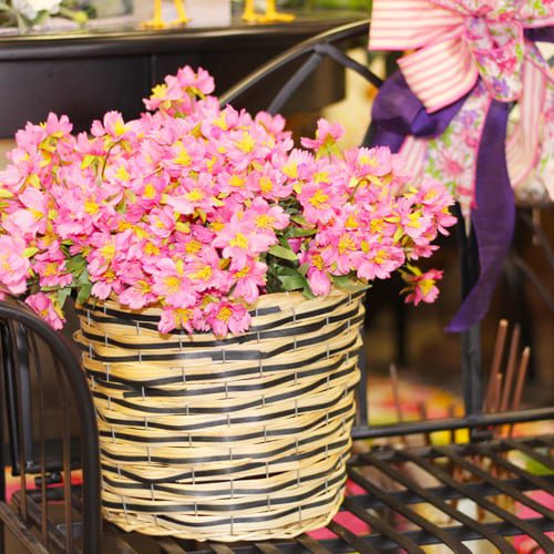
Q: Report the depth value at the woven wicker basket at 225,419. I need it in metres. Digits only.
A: 1.494
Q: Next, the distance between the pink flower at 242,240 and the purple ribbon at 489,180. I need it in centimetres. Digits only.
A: 41.9
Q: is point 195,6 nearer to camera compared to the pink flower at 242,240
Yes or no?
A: No.
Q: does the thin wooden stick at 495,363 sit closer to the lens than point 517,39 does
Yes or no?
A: No.
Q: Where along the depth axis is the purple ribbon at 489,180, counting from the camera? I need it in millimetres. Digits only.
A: 1748
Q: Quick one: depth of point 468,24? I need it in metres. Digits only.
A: 1.704
